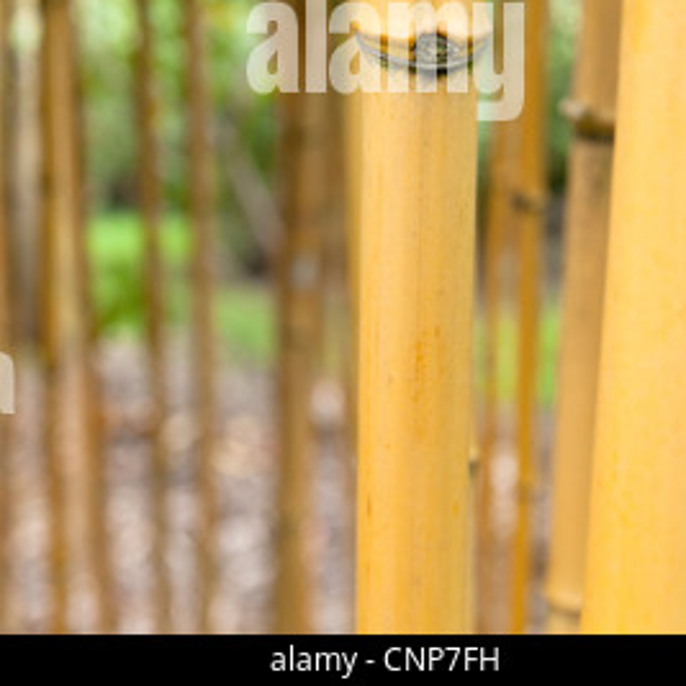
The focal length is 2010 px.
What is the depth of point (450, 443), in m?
0.89
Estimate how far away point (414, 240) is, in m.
0.88
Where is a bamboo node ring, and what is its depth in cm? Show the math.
Location: (425, 52)
Endpoints: (360, 47), (481, 55)
Apparent span = √((481 - 360)² + (55 - 47)²) = 121 px
Physical span ≈ 5.2 cm
Distance from the camera = focal length × physical span / apparent span = 2010 × 5.2 / 121 = 86.4 cm
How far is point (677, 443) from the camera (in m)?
0.88
